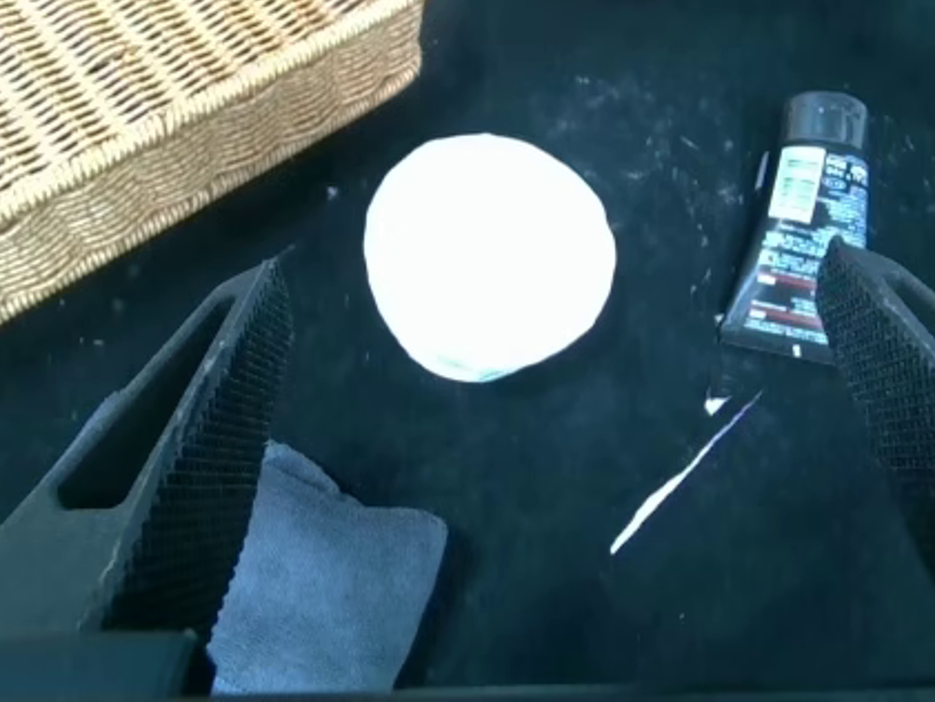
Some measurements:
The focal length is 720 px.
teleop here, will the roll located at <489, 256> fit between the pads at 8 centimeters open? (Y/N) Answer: N
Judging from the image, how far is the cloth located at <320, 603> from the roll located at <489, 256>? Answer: 14.2 centimeters
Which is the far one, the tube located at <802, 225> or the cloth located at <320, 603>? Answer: the tube
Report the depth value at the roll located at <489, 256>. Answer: 29.3 centimeters
